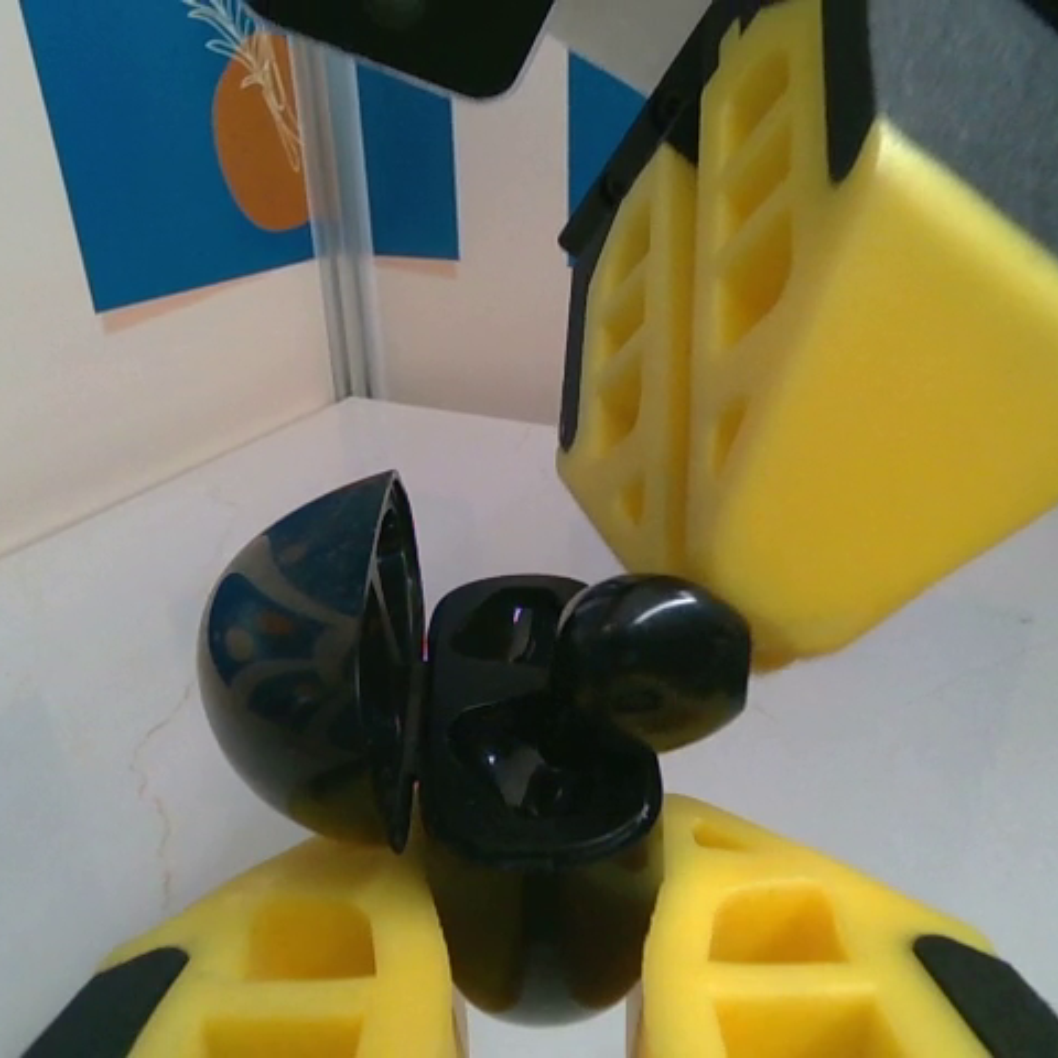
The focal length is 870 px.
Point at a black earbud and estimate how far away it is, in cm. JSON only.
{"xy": [651, 657], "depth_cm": 7.2}
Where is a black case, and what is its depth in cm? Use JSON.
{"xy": [514, 772], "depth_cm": 8.1}
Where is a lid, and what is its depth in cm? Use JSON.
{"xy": [305, 662], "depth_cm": 7.8}
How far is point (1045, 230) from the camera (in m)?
0.07
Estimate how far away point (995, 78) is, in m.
0.07
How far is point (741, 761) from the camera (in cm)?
37.4
